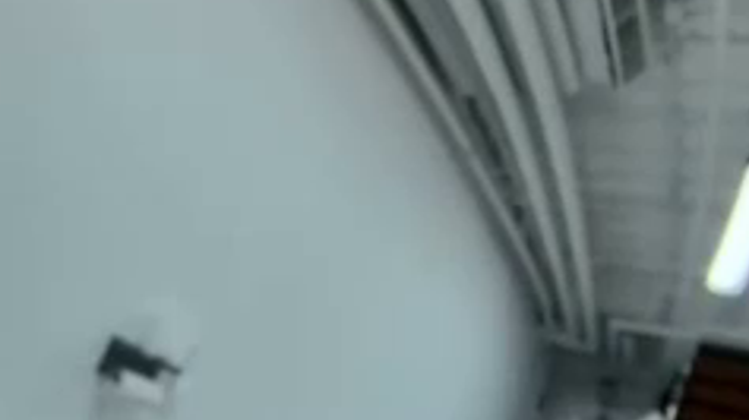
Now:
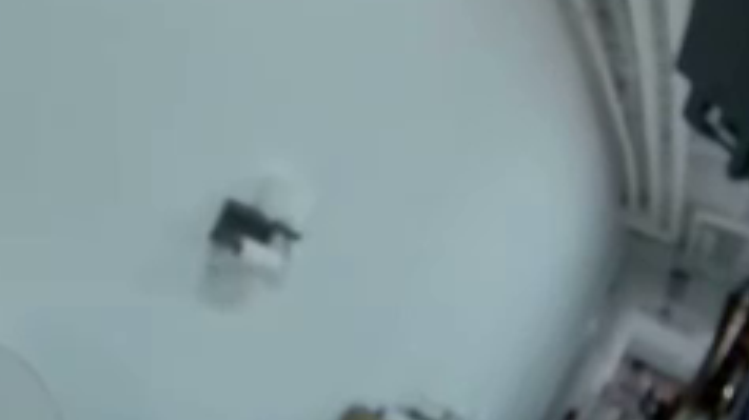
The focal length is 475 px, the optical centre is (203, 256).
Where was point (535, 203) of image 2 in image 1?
[442, 329]
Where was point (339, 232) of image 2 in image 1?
[222, 369]
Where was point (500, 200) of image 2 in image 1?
[403, 329]
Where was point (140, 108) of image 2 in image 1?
[30, 253]
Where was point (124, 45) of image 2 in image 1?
[17, 197]
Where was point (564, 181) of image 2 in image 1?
[471, 306]
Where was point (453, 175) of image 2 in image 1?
[348, 308]
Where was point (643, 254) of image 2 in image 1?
[570, 367]
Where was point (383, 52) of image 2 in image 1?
[266, 200]
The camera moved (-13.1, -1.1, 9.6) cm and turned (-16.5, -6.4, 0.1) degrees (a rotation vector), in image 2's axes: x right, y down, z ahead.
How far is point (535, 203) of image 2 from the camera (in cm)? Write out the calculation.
Match in image 1: (442, 329)
Lens distortion: too large to triangulate
Estimated depth ≈ 193.0 cm
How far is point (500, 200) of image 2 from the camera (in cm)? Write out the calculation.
Match in image 1: (403, 329)
Lens distortion: too large to triangulate
Estimated depth ≈ 170.4 cm
